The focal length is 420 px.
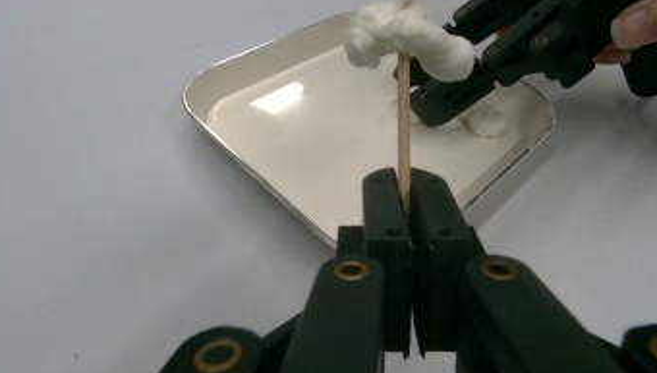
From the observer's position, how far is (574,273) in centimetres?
16.8

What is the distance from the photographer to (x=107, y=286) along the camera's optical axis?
162 mm

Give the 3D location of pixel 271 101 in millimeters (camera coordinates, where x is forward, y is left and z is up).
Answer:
(236, 31, 48)

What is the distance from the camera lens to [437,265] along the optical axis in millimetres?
73

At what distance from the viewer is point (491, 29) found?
0.223 metres

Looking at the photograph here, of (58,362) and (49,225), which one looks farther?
(49,225)

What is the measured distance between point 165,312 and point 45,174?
3.81 inches

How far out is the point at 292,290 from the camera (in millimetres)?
162

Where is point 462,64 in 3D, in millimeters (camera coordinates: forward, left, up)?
(124, -41, 37)

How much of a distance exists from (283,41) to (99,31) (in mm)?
130

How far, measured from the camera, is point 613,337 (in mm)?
149

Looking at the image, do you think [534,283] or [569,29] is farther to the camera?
[569,29]

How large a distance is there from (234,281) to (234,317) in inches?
0.59

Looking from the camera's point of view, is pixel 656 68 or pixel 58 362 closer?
pixel 58 362

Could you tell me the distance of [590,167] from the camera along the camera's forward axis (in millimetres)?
209

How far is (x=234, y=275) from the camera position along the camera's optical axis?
6.54 inches

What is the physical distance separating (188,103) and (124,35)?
0.115 meters

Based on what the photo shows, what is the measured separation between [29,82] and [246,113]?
0.415 ft

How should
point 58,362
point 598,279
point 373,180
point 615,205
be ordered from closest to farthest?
point 373,180 < point 58,362 < point 598,279 < point 615,205

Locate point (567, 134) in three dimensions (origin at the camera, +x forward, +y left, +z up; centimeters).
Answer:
(22.7, -13.5, 3.0)

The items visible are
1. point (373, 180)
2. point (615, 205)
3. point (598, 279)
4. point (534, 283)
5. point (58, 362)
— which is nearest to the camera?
point (534, 283)

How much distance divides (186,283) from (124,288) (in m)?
0.022

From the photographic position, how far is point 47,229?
0.588ft
